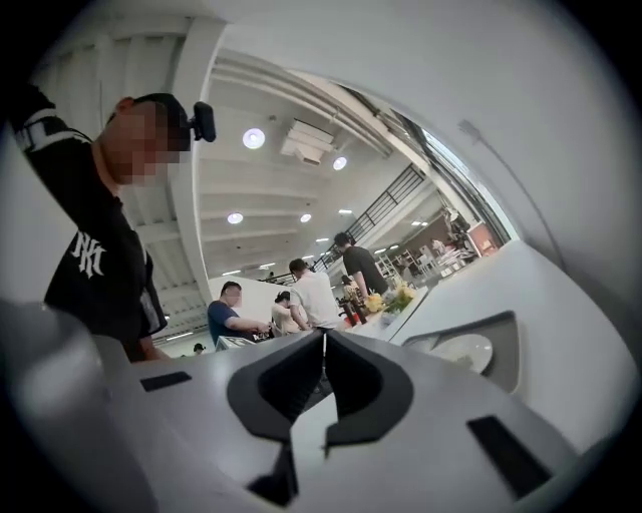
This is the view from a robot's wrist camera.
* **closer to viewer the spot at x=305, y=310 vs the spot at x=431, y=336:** The spot at x=431, y=336
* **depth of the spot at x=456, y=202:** 9 feet
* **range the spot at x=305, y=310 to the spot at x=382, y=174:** 17 feet
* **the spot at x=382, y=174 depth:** 15 feet
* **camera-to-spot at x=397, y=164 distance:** 14 feet
